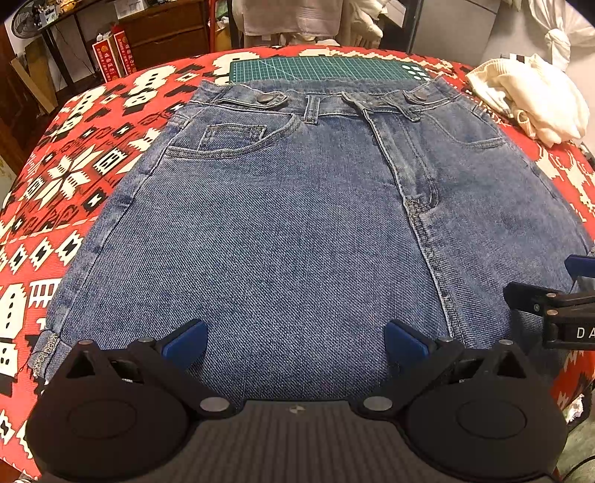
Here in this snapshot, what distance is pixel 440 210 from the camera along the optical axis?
0.184 meters

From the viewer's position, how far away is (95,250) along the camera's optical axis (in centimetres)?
16.8

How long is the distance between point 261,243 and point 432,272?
111mm

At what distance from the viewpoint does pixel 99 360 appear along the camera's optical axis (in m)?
0.067

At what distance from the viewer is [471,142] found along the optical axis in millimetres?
228

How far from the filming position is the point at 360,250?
171 millimetres

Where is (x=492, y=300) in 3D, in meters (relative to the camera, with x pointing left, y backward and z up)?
(-0.136, -0.156, -0.028)

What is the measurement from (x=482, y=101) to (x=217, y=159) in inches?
15.82

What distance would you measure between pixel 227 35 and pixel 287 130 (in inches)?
56.21

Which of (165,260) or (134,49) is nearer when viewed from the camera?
(165,260)

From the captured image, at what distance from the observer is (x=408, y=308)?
15.4 centimetres

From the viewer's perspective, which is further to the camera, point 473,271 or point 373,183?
point 373,183

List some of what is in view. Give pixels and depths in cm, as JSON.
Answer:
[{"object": "green cutting mat", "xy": [320, 69], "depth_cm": 30.5}, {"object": "red patterned cloth", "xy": [67, 179], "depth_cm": 21.4}, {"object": "denim shorts", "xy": [298, 230], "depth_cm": 17.6}]

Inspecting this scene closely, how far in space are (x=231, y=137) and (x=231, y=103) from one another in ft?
0.195

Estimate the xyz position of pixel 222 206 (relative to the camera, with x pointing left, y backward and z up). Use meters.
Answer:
(0.052, -0.184, 0.036)

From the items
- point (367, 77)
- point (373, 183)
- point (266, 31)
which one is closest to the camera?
point (373, 183)

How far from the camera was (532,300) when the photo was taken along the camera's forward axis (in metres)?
0.127

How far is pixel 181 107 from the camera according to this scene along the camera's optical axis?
0.780 feet
